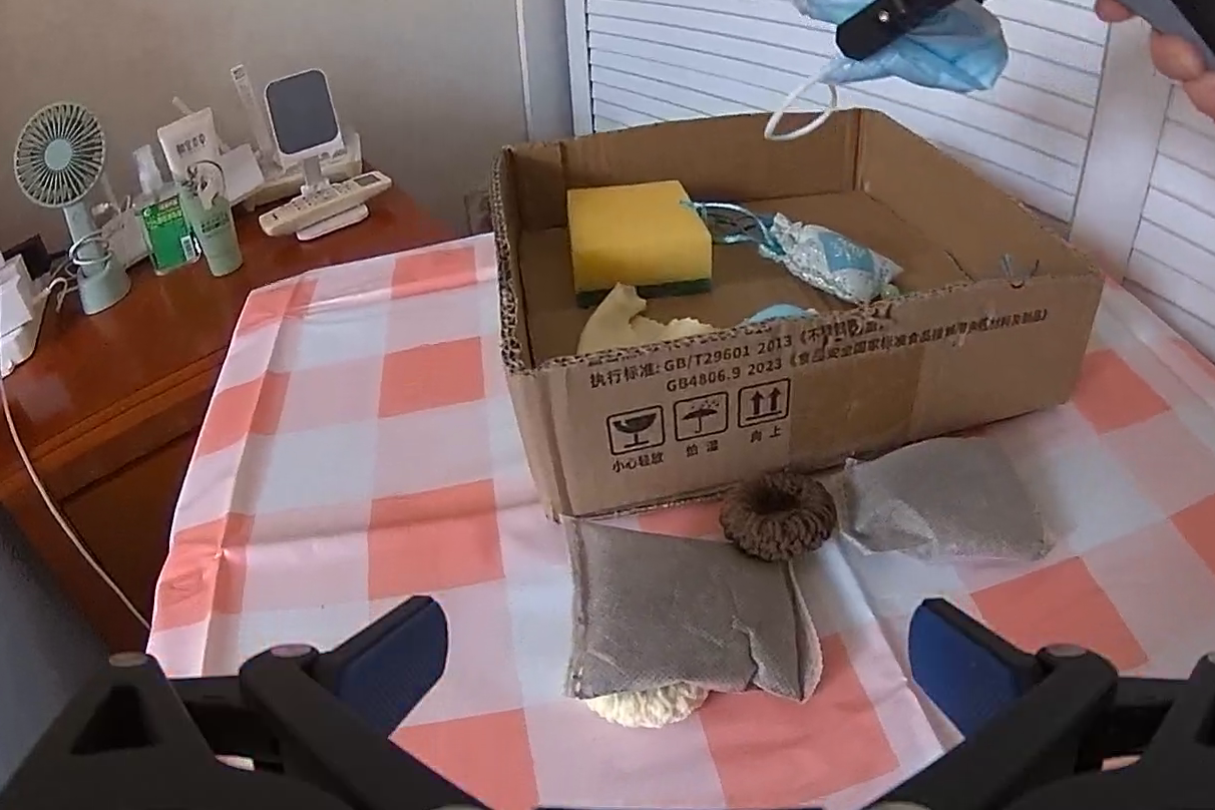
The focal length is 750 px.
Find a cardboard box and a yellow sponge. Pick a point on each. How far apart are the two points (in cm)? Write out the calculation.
Cardboard box: pixel (984, 337), depth ≈ 28.0 cm
Yellow sponge: pixel (645, 237), depth ≈ 36.4 cm
Offset across the image ≈ 15.1 cm
Depth offset = 36.4 - 28.0 = 8.4 cm
Total distance = sqrt(offset across the image^2 + depth offset^2) = sqrt(15.1^2 + 8.4^2) = 17.3 cm
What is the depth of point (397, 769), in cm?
6.5
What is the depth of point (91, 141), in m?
0.500
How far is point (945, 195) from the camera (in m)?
0.394
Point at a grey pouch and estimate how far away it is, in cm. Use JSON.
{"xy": [667, 608], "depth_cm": 22.8}
